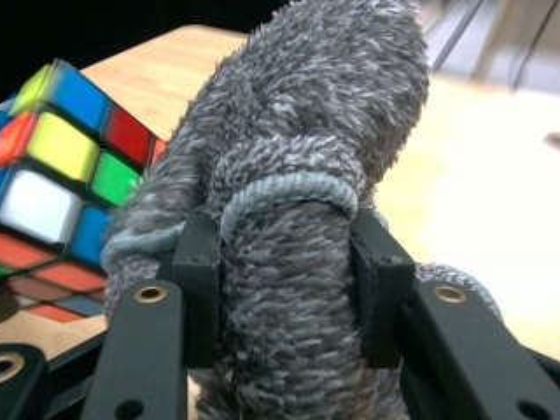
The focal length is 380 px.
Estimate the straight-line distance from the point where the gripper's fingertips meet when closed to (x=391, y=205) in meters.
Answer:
0.21

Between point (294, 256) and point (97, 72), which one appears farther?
point (97, 72)

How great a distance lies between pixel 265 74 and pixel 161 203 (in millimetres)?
43

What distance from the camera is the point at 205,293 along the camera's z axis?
0.07m

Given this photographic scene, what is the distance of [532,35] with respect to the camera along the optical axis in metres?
1.33

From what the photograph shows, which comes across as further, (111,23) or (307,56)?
(111,23)

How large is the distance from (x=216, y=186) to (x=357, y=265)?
0.118 feet

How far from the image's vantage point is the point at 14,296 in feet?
0.39

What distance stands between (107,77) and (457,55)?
1.62m

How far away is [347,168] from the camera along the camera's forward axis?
0.08 m

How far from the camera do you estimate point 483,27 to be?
156.5 centimetres

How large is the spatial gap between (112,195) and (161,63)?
0.45m

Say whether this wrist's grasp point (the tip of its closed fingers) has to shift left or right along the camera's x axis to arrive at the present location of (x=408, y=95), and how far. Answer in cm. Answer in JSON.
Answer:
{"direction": "right", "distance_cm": 3.3}

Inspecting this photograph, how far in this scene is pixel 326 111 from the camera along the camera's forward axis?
0.09 m

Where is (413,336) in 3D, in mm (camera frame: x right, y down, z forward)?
(25, 24, 73)

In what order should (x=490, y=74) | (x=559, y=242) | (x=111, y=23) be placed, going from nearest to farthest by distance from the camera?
(x=559, y=242) < (x=111, y=23) < (x=490, y=74)

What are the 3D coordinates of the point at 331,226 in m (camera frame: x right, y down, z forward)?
(0.011, 0.003, 0.081)

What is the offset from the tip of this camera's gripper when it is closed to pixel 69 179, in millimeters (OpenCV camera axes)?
(-68, -19, 7)

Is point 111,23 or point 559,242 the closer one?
point 559,242

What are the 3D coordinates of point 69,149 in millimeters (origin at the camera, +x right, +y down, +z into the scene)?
(-72, -21, 123)

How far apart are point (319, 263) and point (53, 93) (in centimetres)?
10.7

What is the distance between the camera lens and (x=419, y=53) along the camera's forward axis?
0.10 meters

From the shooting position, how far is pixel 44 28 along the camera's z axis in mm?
969

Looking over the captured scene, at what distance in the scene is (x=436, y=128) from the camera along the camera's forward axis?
39.5 centimetres

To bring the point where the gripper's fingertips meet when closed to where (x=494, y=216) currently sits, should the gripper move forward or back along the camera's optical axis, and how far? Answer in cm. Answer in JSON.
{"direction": "forward", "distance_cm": 18.9}

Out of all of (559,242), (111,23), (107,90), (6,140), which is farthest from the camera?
(111,23)
